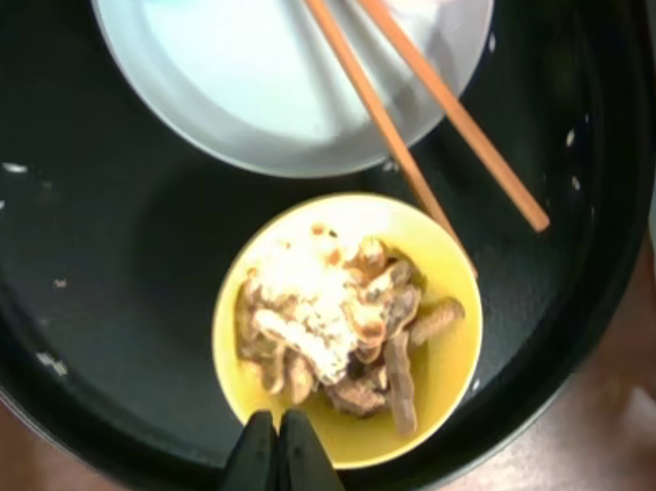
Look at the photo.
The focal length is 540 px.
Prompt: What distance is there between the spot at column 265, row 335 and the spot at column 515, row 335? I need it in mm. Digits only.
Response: 145

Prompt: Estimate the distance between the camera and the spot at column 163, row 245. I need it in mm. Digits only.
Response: 255

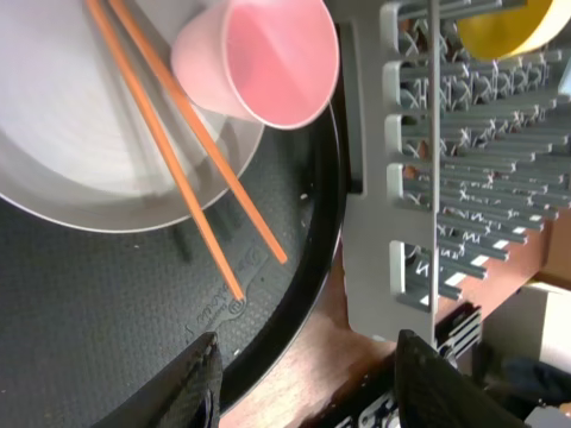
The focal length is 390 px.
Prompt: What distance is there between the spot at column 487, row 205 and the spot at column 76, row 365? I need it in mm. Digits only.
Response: 418

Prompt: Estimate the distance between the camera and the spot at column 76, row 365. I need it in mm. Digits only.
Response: 255

